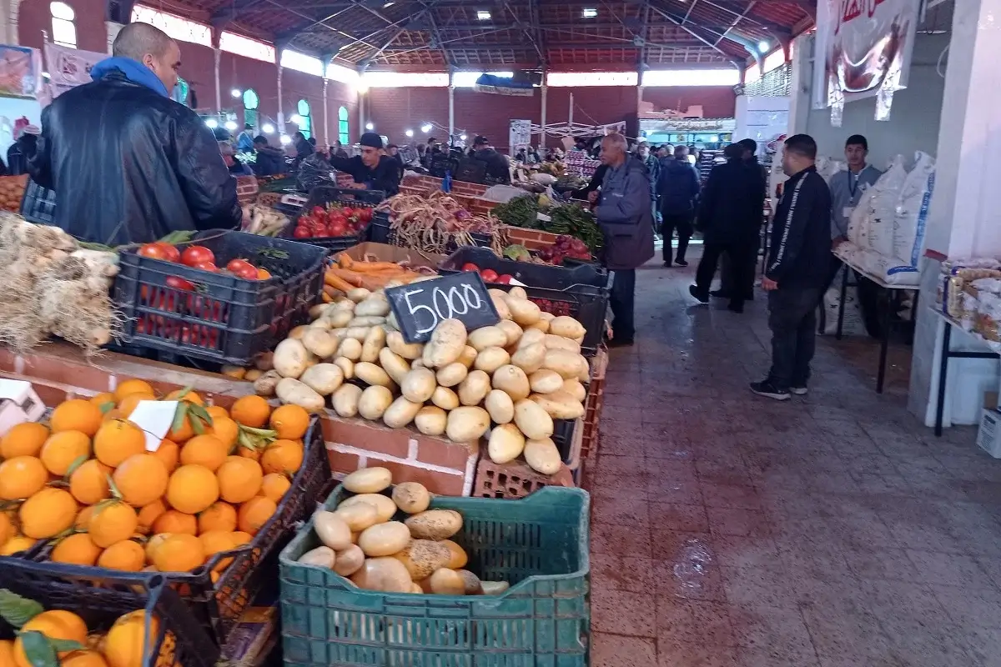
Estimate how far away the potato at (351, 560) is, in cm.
184.1
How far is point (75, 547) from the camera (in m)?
1.643
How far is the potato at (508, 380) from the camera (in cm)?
228.1
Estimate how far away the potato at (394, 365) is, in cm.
233.6
